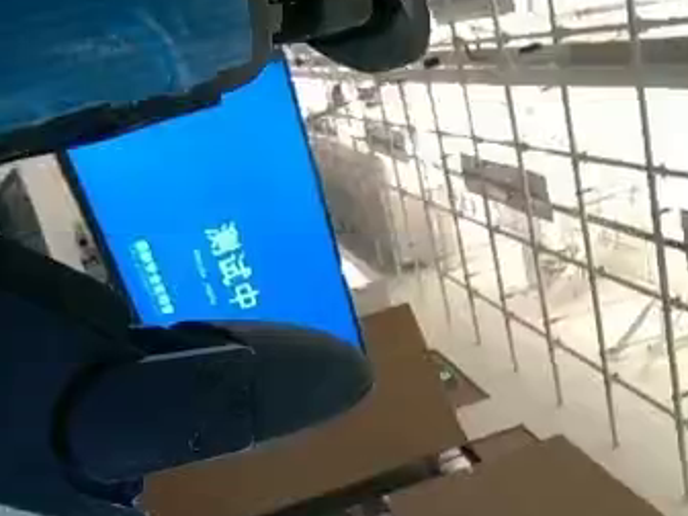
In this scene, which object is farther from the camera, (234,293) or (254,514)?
(254,514)

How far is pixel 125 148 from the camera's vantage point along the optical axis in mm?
1192

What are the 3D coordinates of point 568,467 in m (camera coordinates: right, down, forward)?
(0.963, 0.911, 3.517)

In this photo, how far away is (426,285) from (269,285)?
4.338 metres

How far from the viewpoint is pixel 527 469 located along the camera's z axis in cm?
356.2

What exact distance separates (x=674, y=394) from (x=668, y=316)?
0.404 m

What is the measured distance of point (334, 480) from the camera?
12.496ft

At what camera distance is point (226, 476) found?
388.1 cm

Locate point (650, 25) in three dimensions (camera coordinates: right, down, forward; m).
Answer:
(1.199, -0.912, 3.327)

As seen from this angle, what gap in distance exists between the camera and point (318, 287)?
1.365 meters

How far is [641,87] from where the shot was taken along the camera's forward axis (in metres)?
3.408

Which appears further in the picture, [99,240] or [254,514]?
[254,514]

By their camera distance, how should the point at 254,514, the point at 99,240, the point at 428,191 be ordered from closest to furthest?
1. the point at 99,240
2. the point at 254,514
3. the point at 428,191

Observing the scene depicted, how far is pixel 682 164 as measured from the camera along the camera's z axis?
3.457 m

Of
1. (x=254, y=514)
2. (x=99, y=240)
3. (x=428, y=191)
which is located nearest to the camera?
(x=99, y=240)

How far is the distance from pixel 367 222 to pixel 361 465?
2.194 m

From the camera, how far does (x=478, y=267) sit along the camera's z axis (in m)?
5.159

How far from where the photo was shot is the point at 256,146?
4.120 ft

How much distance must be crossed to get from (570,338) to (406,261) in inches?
57.21

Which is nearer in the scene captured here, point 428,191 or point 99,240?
point 99,240

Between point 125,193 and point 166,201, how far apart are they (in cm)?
6.4

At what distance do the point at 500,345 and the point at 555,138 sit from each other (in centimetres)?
142.8

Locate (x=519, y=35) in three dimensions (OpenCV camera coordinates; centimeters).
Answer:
(84.6, -108.1, 407.5)
